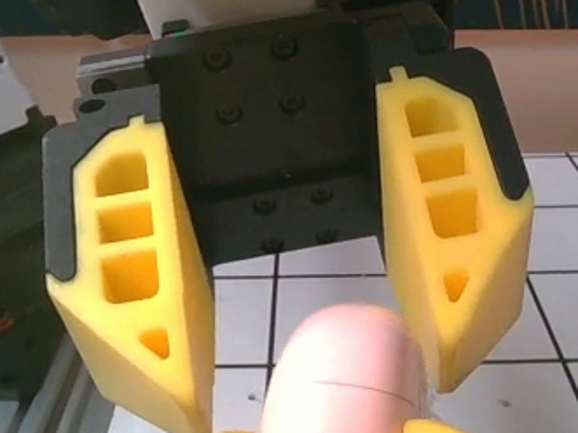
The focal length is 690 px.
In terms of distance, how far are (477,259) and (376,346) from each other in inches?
1.70

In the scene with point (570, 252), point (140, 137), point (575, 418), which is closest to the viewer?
point (140, 137)

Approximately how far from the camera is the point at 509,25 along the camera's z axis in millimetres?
729

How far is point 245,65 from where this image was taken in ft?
0.547

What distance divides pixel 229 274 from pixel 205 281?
1.327ft

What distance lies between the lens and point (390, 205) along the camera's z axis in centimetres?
14.7

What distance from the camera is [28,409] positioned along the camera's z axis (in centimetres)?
44.9

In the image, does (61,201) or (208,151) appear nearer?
(61,201)

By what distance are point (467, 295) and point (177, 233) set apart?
0.184 feet

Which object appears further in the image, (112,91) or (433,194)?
(112,91)

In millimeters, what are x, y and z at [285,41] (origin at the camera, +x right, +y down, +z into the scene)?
(-1, -42, 164)

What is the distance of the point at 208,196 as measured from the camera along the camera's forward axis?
0.185 metres

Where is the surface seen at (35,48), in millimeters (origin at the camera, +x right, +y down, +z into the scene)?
(-275, -184, 756)

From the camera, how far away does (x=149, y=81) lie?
168 millimetres

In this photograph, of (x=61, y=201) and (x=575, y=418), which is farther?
(x=575, y=418)

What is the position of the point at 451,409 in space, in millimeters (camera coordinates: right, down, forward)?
(103, 122, 434)

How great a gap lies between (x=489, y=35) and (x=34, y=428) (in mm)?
582

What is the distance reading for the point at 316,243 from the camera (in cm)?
20.0

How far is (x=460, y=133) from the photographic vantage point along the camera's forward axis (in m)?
0.139

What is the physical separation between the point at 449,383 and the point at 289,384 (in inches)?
1.86

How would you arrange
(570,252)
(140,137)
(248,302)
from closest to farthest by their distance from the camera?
(140,137) → (248,302) → (570,252)

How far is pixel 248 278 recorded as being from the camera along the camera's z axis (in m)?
0.556

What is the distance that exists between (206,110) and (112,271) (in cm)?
5.7
